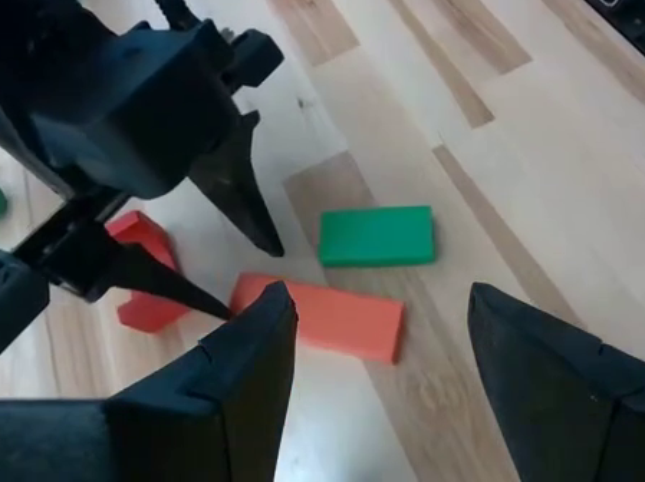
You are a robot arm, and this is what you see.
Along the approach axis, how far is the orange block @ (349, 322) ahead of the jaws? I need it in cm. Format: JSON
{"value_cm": 10.4}

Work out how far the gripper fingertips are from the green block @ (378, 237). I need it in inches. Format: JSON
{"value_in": 5.5}

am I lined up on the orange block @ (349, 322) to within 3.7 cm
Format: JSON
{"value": false}

